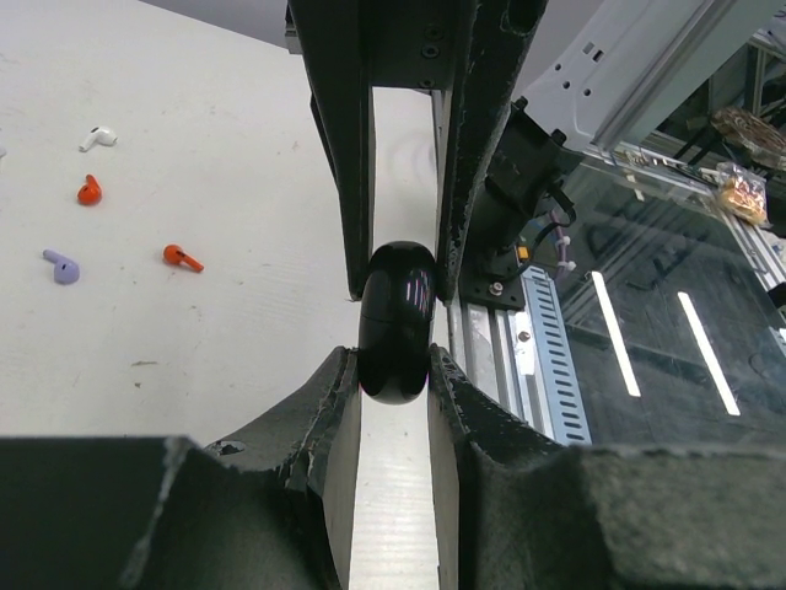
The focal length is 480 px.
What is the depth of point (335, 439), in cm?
8.3
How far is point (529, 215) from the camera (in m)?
0.456
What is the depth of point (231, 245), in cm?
41.5
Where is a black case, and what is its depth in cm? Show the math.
Pixel: (397, 307)
Endpoints: (388, 402), (404, 241)
Apparent size = √((404 - 388)² + (402 - 241)²) = 162 px
Physical size ≈ 4.6 cm
Depth = focal length × physical size / apparent size = 480 × 4.6 / 162 = 13.6 cm
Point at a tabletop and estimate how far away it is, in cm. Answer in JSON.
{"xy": [197, 160], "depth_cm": 46.0}
